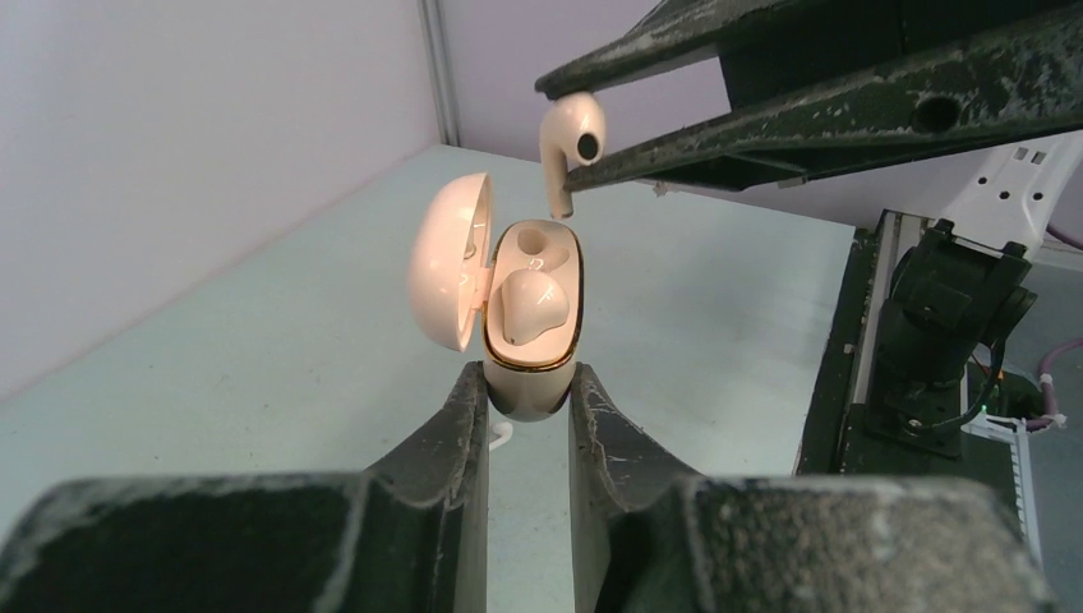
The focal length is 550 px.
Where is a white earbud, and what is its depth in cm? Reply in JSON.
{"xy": [574, 124], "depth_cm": 12.0}
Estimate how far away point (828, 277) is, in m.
0.641
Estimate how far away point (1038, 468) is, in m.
0.433
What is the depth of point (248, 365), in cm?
57.1
